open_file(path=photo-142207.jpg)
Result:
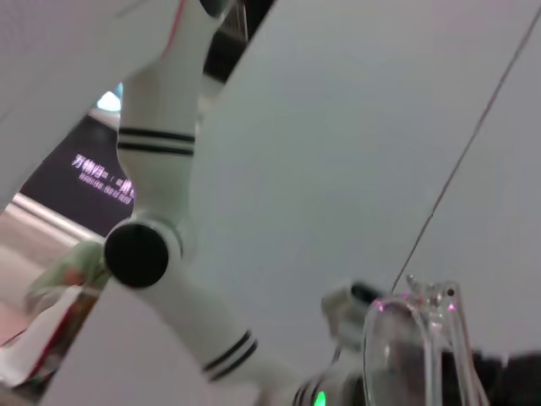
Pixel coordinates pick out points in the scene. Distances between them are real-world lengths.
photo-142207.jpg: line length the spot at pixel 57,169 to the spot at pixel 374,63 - 295 cm.
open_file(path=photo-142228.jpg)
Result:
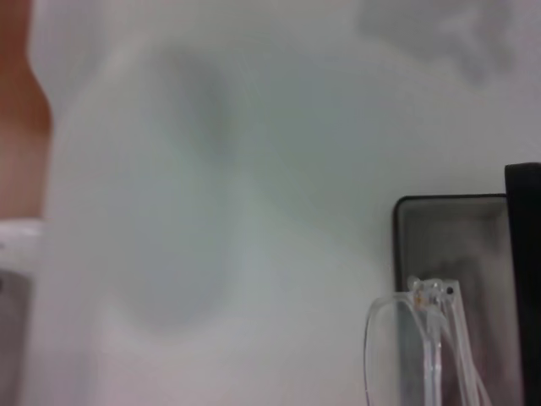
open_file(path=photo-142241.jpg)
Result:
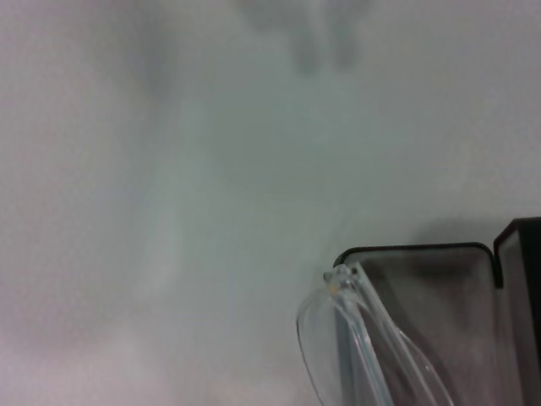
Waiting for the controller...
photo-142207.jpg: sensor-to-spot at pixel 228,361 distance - 47 cm.
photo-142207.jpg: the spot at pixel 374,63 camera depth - 80 cm.
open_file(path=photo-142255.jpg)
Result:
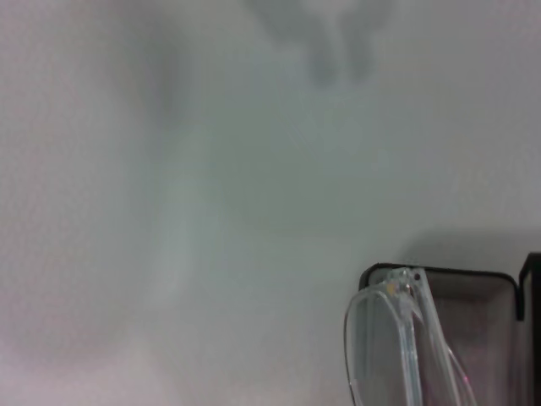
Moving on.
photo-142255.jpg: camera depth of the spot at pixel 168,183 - 25 cm.
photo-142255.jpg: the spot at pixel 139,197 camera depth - 25 cm.
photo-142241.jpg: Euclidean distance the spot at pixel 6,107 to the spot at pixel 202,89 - 9 cm.
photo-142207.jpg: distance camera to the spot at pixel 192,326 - 46 cm.
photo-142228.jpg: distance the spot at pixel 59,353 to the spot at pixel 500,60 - 33 cm.
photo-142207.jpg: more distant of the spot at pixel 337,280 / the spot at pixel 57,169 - The spot at pixel 57,169.
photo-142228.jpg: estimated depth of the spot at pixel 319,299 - 31 cm.
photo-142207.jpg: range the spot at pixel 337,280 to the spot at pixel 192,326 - 32 cm.
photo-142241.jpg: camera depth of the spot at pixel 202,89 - 26 cm.
